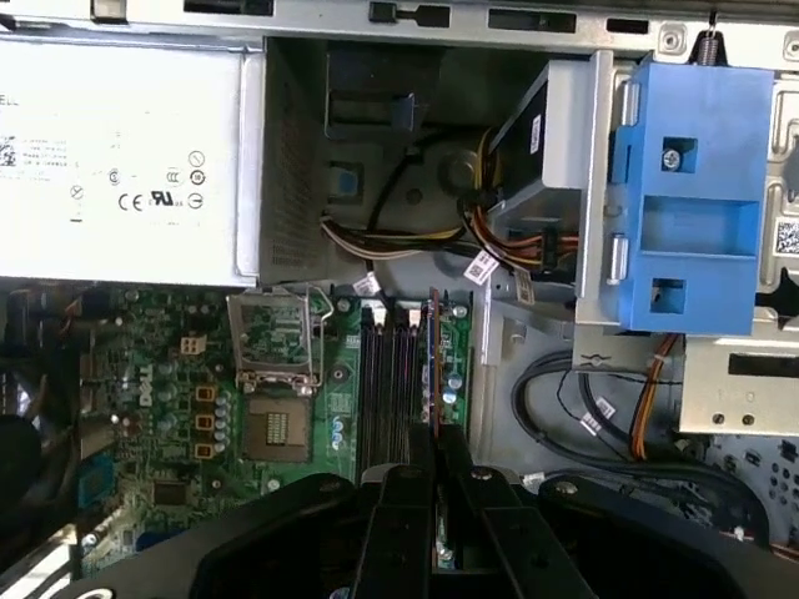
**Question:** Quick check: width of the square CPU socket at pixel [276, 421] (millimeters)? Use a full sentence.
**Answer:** Side to side, the width of the square CPU socket at pixel [276, 421] is about 43 mm.

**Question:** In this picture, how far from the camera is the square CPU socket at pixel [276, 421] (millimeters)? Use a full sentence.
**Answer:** The square CPU socket at pixel [276, 421] has a depth from the camera of 312 mm.

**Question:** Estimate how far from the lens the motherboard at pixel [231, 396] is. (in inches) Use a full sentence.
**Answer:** The camera is separated from the motherboard at pixel [231, 396] by 12.2 in.

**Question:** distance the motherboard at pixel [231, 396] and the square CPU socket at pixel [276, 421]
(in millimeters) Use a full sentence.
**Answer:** The motherboard at pixel [231, 396] and the square CPU socket at pixel [276, 421] are 32 mm apart.

